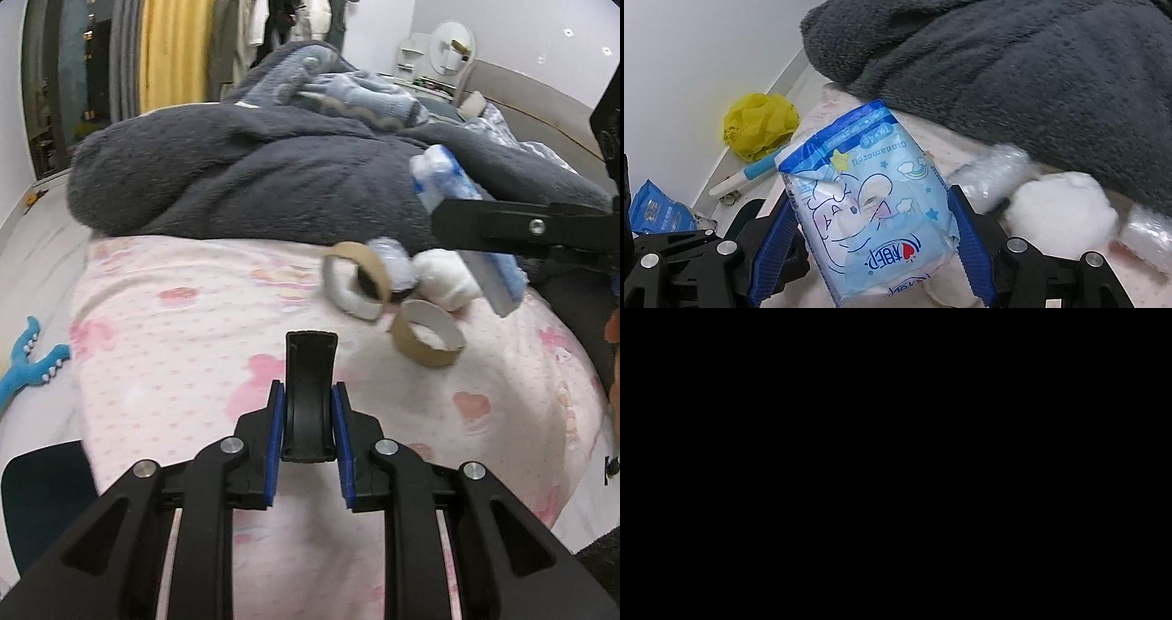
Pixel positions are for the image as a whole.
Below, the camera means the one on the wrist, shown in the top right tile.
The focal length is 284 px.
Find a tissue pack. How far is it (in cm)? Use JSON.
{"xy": [868, 211], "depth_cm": 9.8}
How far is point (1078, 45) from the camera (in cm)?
16.3
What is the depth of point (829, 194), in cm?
10.2
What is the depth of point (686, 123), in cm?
99.5
